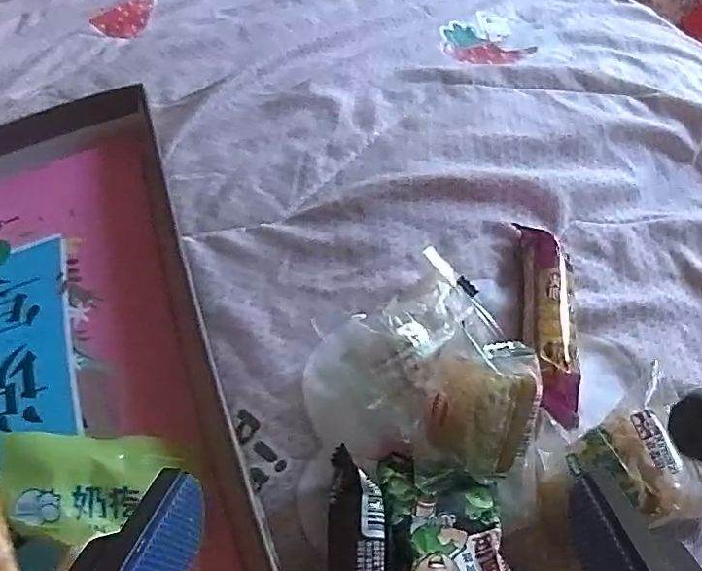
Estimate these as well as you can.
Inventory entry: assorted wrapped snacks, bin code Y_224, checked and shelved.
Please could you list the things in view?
Wrapped snacks, an open box, a green packet, strawberry-print fabric, gripper fingers
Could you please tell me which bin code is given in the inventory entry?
The bin code given is Y_224.
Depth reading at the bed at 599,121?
approx. 31.7 centimeters
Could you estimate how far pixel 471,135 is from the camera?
approx. 30.5 centimeters
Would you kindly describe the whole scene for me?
Several wrapped snacks lie in a group on pale, wrinkled fabric printed with strawberries. To the left is an open box with a pink and red interior and a blue panel with dark writing, and a green packet is at its lower end. Two dark gripper fingers with blue ridged pads reach in from the bottom edge.
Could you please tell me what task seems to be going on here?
A gripper seems to be moving packaged snacks between the bedding and an open box.
